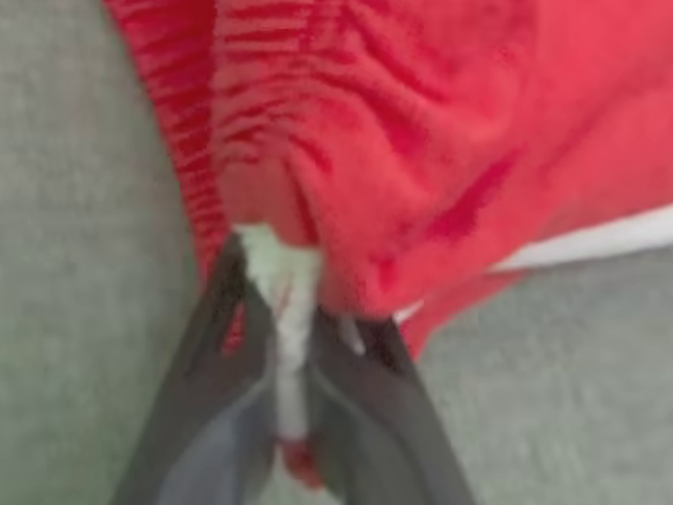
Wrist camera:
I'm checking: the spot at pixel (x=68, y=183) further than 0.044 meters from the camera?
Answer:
Yes.
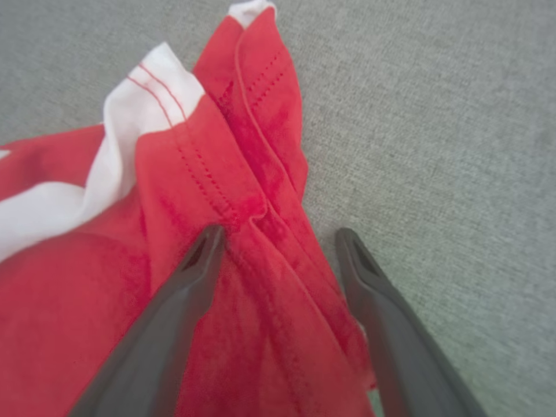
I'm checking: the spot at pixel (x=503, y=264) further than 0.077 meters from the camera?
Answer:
Yes.
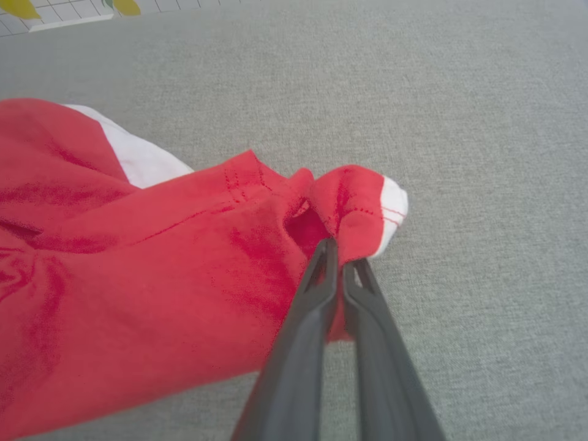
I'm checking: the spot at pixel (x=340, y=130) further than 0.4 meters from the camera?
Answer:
No.
